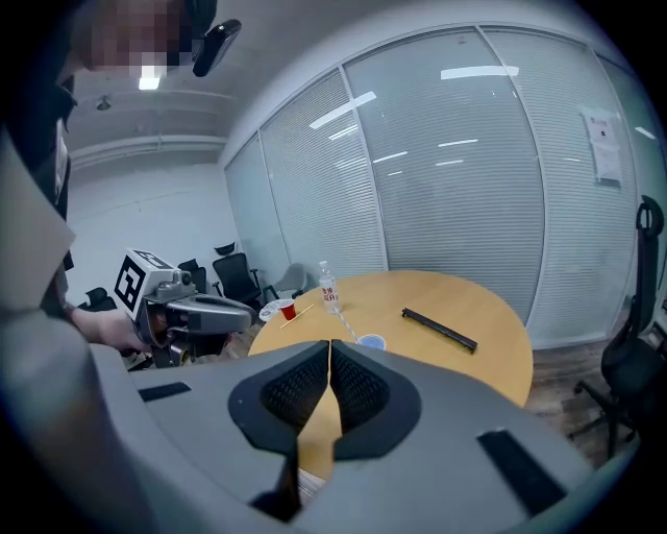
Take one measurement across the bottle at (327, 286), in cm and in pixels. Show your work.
True size ≈ 22.3 cm
Opposite edges: (323, 260), (333, 313)
Apparent size = sqrt((333 - 323)^2 + (313 - 260)^2) = 54 px
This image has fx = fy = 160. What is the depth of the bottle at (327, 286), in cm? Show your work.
Distance from the camera = focal length * true size / apparent size = 160 * 22.3 / 54 = 66.1 cm
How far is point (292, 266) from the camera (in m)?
1.595
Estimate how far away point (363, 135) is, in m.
0.885
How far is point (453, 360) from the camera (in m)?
0.302
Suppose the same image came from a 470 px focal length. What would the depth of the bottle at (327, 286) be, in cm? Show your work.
Distance from the camera = focal length * true size / apparent size = 470 * 22.3 / 54 = 194.1 cm
